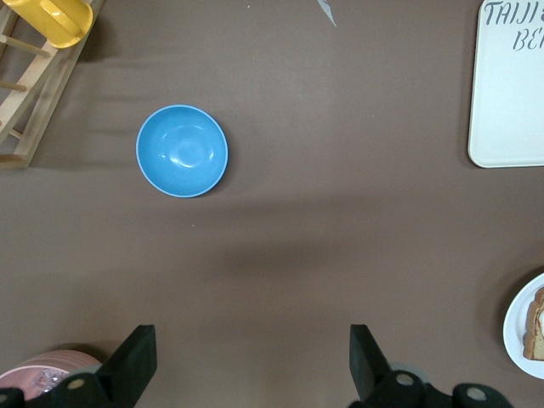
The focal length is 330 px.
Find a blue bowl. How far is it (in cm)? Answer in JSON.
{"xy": [182, 150], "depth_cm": 51.9}
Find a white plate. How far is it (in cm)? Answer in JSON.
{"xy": [516, 314], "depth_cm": 58.1}
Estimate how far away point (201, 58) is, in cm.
50.0
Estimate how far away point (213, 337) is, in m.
0.597
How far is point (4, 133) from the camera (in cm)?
45.0
